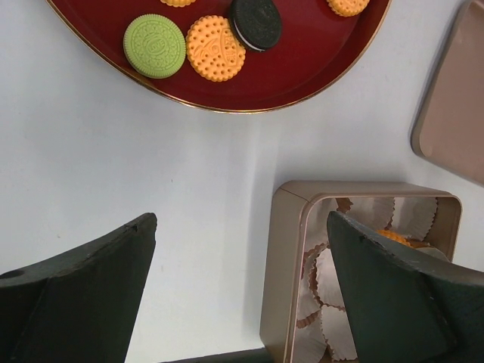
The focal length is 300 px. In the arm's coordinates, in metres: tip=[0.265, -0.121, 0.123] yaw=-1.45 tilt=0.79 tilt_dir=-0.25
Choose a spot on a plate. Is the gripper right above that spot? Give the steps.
Plate: at (302, 68)
Going straight down, the gripper lands at: (197, 184)
Error right in the picture ≈ 0.095 m
Error up in the picture ≈ 0.100 m
Picture right, in the arm's axes = (cos(yaw), sin(yaw)) = (cos(-1.45), sin(-1.45)) = (0.121, -0.993)
Picture up, in the arm's axes = (-sin(yaw), cos(yaw)) = (0.993, 0.121)
Move = error right · picture right + error up · picture up = 0.095 · (0.121, -0.993) + 0.100 · (0.993, 0.121) = (0.111, -0.082) m
Goal = tip + move = (0.265, -0.121) + (0.111, -0.082) = (0.376, -0.203) m
Distance to move = √(0.111² + (-0.082)²) = 0.138 m
Lined up (within 0.02 m)? 0.138 ≥ 0.02, so no
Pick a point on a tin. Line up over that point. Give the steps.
Tin: at (286, 257)
Going straight down, the gripper lands at: (197, 184)
Error right in the picture ≈ 0.067 m
Error up in the picture ≈ -0.063 m
Picture right, in the arm's axes = (cos(yaw), sin(yaw)) = (cos(-1.45), sin(-1.45)) = (0.121, -0.993)
Picture up, in the arm's axes = (-sin(yaw), cos(yaw)) = (0.993, 0.121)
Move = error right · picture right + error up · picture up = 0.067 · (0.121, -0.993) + (-0.063) · (0.993, 0.121) = (-0.054, -0.074) m
Goal = tip + move = (0.265, -0.121) + (-0.054, -0.074) = (0.211, -0.195) m
Distance to move = √((-0.054)² + (-0.074)²) = 0.092 m
Already lined up (within 0.02 m)? 0.092 ≥ 0.02, so no
